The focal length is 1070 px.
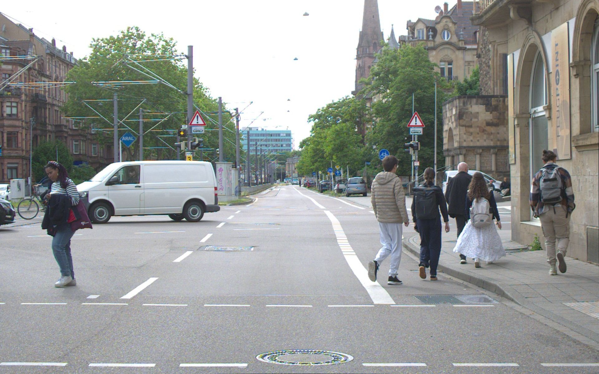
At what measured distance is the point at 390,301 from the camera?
42.2 feet

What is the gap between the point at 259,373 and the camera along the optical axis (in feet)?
26.2

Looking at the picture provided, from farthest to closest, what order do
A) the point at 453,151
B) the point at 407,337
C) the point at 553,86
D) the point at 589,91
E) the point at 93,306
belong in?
the point at 453,151 > the point at 553,86 > the point at 589,91 > the point at 93,306 > the point at 407,337

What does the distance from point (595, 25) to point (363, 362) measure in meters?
9.70

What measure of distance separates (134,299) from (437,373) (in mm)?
5648

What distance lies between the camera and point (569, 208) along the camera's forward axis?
14.5 meters

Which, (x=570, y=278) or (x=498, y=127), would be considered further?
(x=498, y=127)

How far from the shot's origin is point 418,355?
28.9ft

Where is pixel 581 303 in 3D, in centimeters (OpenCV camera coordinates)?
(328, 138, 1233)

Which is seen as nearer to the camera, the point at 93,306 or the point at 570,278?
the point at 93,306

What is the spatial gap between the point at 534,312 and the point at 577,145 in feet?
20.3

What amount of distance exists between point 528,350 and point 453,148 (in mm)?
70216

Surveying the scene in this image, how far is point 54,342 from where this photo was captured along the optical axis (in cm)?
940

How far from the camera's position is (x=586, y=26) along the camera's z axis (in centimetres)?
1656

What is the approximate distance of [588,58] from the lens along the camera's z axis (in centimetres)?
1664

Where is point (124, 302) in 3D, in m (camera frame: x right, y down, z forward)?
(-2.02, 1.38, 12.46)

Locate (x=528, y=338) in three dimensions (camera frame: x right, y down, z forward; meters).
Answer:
(2.14, 1.43, 9.90)

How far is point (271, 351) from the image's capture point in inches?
354

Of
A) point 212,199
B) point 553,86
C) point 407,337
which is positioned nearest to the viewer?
point 407,337

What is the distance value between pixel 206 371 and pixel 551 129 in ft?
46.7

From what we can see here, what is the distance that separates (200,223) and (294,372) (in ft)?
79.6

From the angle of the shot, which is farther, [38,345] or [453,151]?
[453,151]

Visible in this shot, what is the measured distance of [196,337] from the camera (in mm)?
9752
